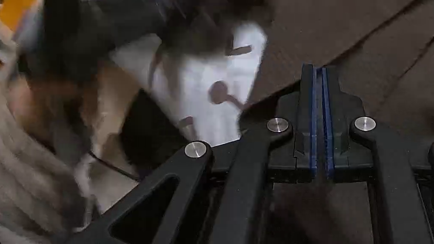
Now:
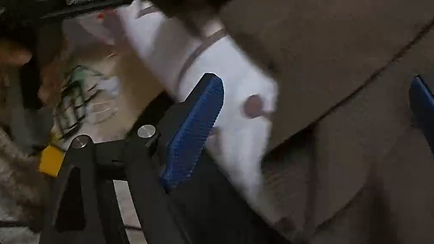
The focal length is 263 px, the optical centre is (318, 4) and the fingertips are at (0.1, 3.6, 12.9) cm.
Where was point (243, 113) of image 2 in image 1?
[210, 98]
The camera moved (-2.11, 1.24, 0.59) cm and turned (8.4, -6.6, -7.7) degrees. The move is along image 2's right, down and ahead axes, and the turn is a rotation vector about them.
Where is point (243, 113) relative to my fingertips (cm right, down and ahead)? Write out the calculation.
Same point in image 1: (210, 98)
Lens distortion: too large to triangulate
Depth by eye ≈ 19.1 cm
Right of the camera ≈ -6.0 cm
Down from the camera ≈ 8.6 cm
Offset = (right, down, depth) − fingertips = (-6.0, 8.6, 19.1) − (0.1, 3.6, 12.9) = (-6.1, 5.0, 6.2) cm
Between the fingers? no
